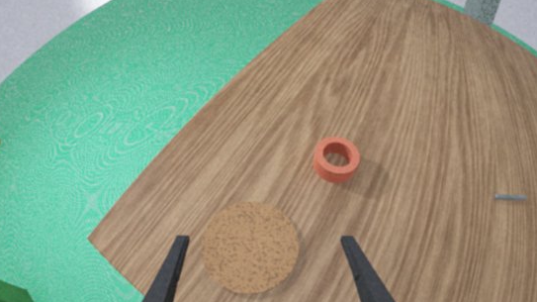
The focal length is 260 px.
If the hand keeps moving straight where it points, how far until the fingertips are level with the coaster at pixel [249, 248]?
67 millimeters

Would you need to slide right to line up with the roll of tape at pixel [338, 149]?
yes

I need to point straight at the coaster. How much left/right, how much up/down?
left: 8 millimeters, then down: 72 millimeters

